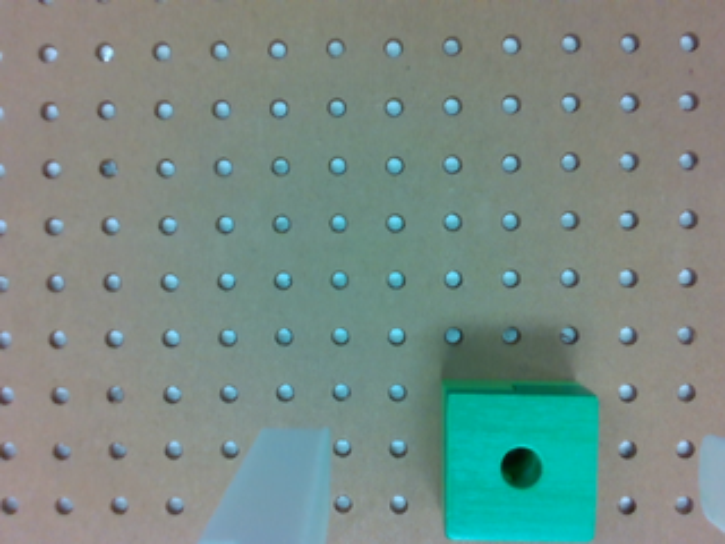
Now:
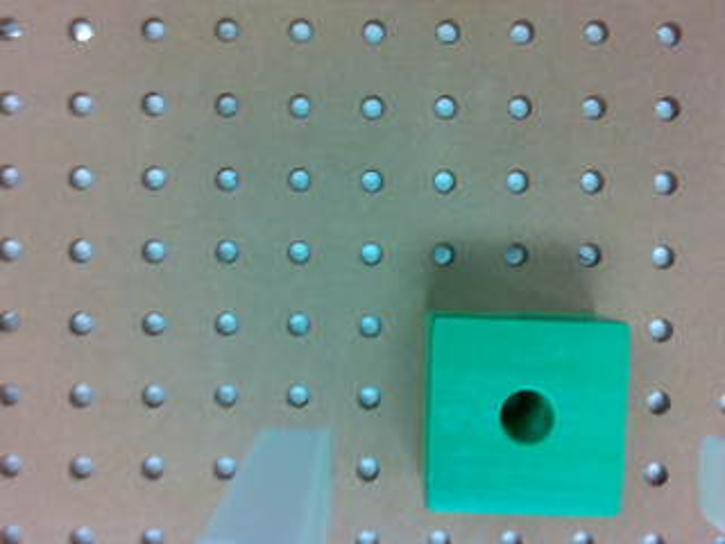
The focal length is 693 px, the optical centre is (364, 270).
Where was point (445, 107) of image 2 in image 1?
[452, 221]
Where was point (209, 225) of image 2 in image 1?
[271, 317]
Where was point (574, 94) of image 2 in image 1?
[553, 210]
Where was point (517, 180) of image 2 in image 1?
[511, 277]
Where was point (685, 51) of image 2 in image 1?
[642, 175]
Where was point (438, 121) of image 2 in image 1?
[447, 233]
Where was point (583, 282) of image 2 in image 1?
[565, 356]
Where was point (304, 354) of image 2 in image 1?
[347, 416]
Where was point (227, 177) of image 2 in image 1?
[284, 279]
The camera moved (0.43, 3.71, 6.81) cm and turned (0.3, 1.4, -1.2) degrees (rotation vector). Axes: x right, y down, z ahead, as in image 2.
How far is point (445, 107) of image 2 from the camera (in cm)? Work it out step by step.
Same point in image 1: (452, 221)
Lens distortion: small
With the camera's turn undone = (452, 221) rotated by (-0.3, -1.4, 1.2) degrees = (436, 226)
Shift in y = 226 - 107 = 119 px
Pixels from centre = 226 - 270 = -44 px
Depth = (focal length × move down - pixels from centre × move ahead) / shift = (693 × 3.71 - (-44) × 6.81) / 119 = (2571.03 - (-299.64)) / 119 = 2870.67 / 119 = 24.1 cm
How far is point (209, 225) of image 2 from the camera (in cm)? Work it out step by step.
Same point in image 1: (271, 317)
Lens distortion: small
With the camera's turn undone = (271, 317) rotated by (-0.3, -1.4, 1.2) degrees = (253, 319)
Shift in y = 319 - 225 = 94 px
Pixels from centre = 319 - 270 = 49 px
Depth = (focal length × move down - pixels from centre × move ahead) / shift = (693 × 3.71 - 49 × 6.81) / 94 = (2571.03 - 333.69) / 94 = 2237.34 / 94 = 23.8 cm
